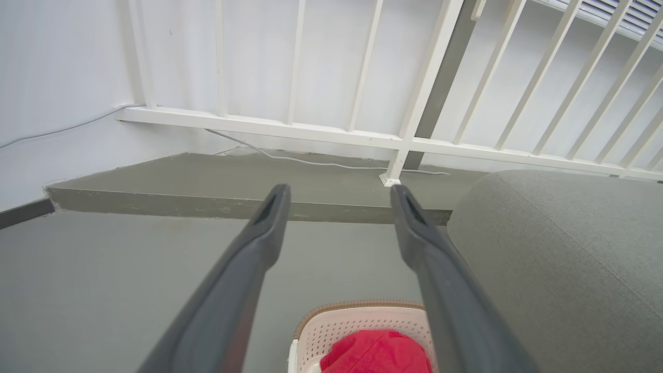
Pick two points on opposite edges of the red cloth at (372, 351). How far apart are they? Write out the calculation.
Actual size: about 17.3 cm
Edges: (330, 351), (424, 351)
Size in pixels = 424 - 330 = 94 px
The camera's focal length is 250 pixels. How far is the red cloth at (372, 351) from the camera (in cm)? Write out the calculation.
Distance = focal length * actual size / size in pixels = 250 * 17.3 / 94 = 46.0 cm
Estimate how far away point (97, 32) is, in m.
0.557
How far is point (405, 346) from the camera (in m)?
0.453
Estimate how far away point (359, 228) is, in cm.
82.5
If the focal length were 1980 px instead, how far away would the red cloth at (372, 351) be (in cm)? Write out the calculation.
Distance = focal length * actual size / size in pixels = 1980 * 17.3 / 94 = 364.4 cm
